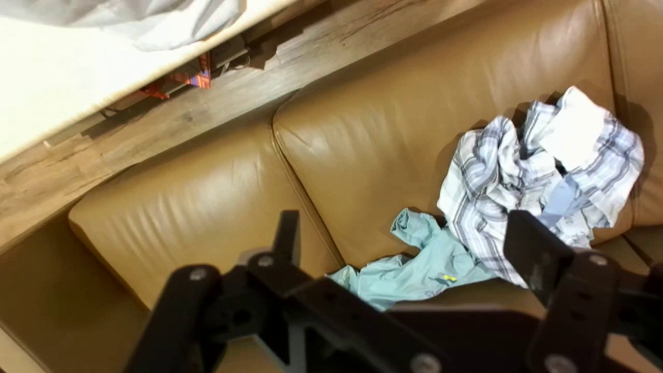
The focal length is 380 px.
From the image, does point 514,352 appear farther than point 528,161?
No

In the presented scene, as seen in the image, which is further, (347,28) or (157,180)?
(347,28)

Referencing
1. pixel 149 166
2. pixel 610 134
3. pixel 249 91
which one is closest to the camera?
pixel 610 134

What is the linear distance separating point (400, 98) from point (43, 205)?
58.31 inches

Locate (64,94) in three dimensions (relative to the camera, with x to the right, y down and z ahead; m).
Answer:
(-0.534, -0.185, 0.756)

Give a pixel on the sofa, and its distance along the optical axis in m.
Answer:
[373, 140], 0.702 m

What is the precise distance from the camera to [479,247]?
2.261 feet

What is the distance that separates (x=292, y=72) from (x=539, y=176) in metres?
0.762

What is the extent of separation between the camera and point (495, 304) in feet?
2.502

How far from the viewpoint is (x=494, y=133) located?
1.950ft

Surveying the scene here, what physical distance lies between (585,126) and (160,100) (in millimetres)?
1145

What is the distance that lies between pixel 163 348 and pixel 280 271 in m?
0.037

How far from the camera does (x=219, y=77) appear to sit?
115.8cm

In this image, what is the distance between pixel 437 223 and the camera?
2.387ft

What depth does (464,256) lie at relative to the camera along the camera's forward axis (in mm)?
716

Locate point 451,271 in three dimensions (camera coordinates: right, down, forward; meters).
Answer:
(0.231, 0.165, 0.740)

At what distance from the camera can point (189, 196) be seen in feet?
2.734

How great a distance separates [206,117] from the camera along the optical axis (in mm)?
1222
